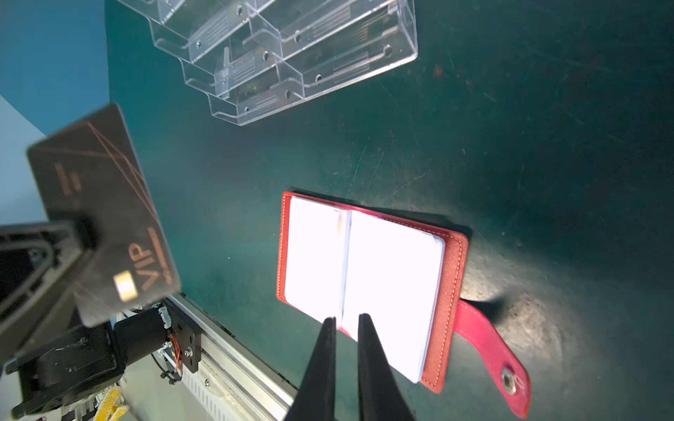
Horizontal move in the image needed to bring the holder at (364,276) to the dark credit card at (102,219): left.
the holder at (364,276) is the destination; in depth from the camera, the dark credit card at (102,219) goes farther
